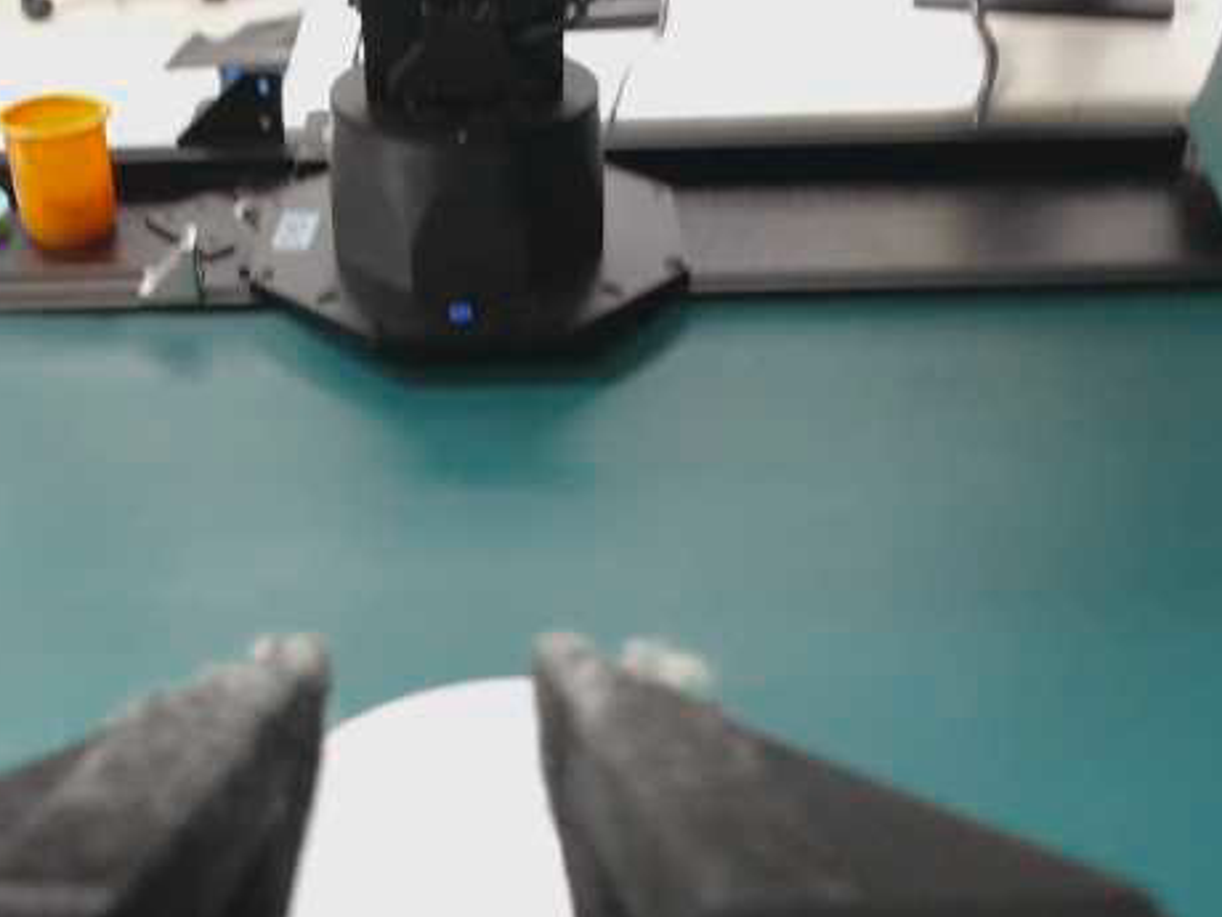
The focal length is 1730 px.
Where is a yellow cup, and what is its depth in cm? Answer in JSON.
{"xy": [57, 131], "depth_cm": 84.9}
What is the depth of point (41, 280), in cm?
83.4
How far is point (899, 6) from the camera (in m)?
1.129
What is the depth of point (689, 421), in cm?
72.8
